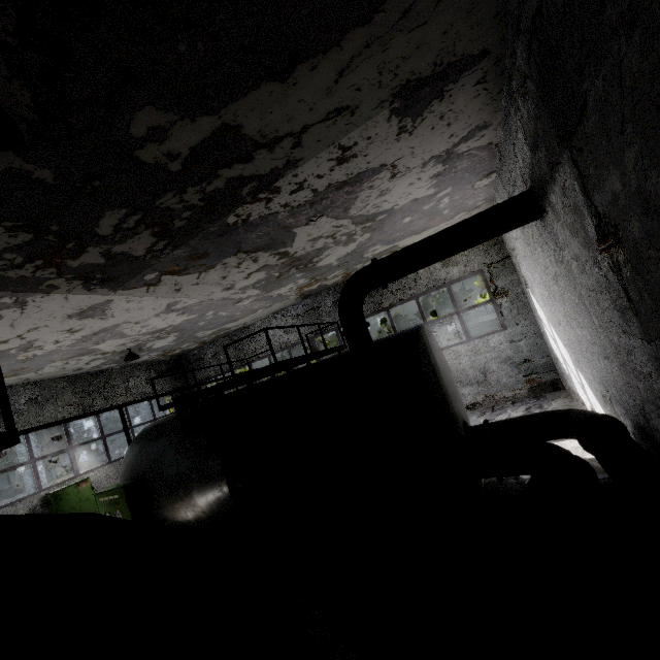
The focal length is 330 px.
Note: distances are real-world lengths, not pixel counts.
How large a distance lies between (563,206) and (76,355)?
1473 centimetres

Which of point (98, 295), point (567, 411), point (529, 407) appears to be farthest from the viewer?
point (529, 407)

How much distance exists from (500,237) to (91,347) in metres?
15.3

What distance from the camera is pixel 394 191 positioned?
7719 millimetres

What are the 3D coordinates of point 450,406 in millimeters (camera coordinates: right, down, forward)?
(2457, 1571, 6750)

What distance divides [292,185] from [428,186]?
12.6 ft

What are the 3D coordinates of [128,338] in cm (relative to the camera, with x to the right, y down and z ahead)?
(-744, 32, 1217)

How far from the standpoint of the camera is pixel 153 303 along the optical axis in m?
9.51

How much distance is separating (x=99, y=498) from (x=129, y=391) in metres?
9.37

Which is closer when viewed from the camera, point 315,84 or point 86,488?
point 315,84

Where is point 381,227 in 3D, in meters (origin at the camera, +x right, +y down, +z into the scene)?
(1.51, -3.04, 9.79)

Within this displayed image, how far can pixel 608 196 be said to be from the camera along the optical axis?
3393 millimetres

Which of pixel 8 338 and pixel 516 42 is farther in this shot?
pixel 8 338

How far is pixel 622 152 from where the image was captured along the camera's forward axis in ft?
9.41

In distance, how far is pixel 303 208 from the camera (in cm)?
704

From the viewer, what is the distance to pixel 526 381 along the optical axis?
40.0 ft

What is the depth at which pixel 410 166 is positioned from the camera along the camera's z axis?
684 cm

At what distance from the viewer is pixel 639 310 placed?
3.71 m

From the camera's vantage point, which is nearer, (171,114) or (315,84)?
(171,114)

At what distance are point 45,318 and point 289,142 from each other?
741 cm

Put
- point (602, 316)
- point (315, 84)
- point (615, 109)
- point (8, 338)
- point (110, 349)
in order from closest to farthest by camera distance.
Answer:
point (615, 109) < point (315, 84) < point (602, 316) < point (8, 338) < point (110, 349)

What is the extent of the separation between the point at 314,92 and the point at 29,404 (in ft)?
52.3

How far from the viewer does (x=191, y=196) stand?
5.34m
